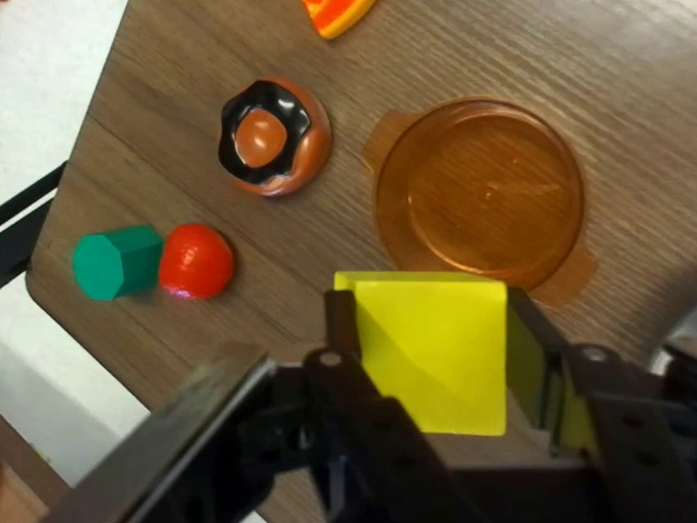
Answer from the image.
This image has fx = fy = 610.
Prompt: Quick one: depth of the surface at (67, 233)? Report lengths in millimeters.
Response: 391

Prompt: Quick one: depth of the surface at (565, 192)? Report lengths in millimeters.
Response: 264

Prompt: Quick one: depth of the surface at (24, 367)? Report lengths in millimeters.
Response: 1477

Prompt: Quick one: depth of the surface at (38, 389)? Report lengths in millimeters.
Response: 1470

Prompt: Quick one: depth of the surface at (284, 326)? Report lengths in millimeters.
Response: 337

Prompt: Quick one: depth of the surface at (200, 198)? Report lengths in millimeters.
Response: 343

